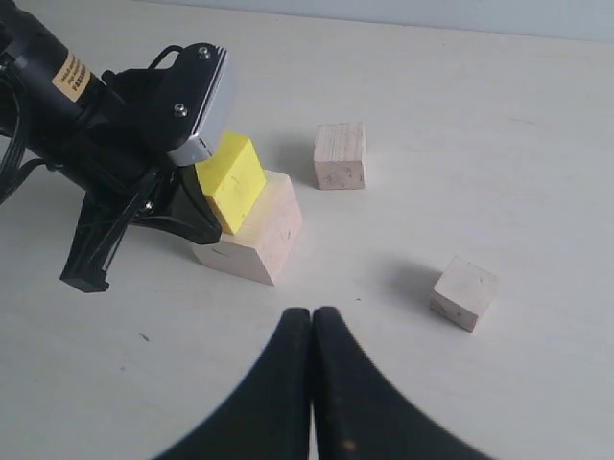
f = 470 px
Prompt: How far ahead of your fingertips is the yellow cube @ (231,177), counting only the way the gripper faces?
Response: approximately 25.3 centimetres

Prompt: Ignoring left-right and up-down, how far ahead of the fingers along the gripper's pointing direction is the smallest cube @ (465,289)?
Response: approximately 23.3 centimetres

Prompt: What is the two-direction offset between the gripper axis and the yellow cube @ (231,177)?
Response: 5.6 centimetres to the left, then 3.0 centimetres down

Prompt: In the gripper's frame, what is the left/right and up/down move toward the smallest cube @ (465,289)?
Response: 13.0 centimetres to the right, then 11.9 centimetres down

